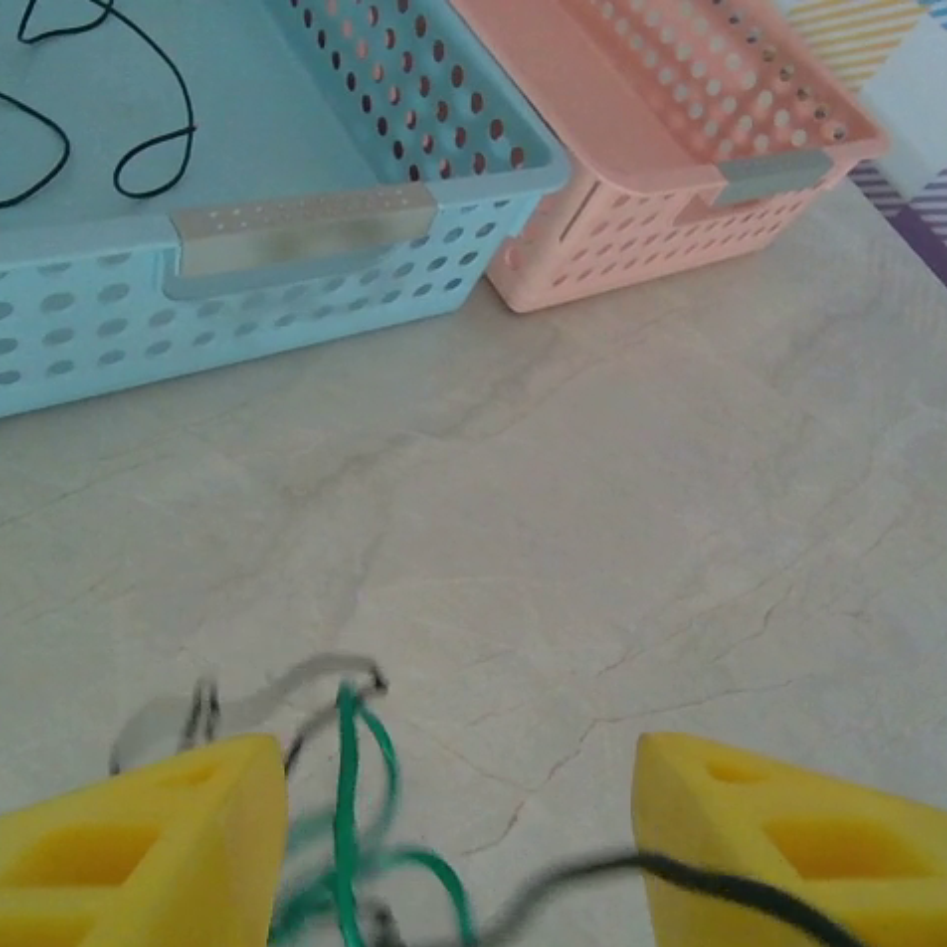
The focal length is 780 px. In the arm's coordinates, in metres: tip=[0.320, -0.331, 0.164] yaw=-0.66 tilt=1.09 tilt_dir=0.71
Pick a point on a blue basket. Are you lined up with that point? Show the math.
Blue basket: pixel (303, 219)
Spot straight below the gripper: (260, 901)
Gap right in the image ~ -0.025 m, ignoring height (the point only appears right of the landing spot because of the viewpoint)
Gap up in the image ~ 0.153 m
Image right, in the arm's axes = (cos(yaw), sin(yaw)) = (cos(-0.66), sin(-0.66)) = (0.790, -0.613)
Image up, in the arm's axes = (-sin(yaw), cos(yaw)) = (0.613, 0.790)
Move = gap right * image right + gap up * image up = -0.025 * (0.790, -0.613) + 0.153 * (0.613, 0.790) = (0.074, 0.136) m
Target = tip + move = (0.320, -0.331) + (0.074, 0.136) = (0.394, -0.195) m
Length of the move = sqrt(0.074**2 + 0.136**2) = 0.155 m
Lined up (within 0.02 m)? 0.155 >= 0.02, so no
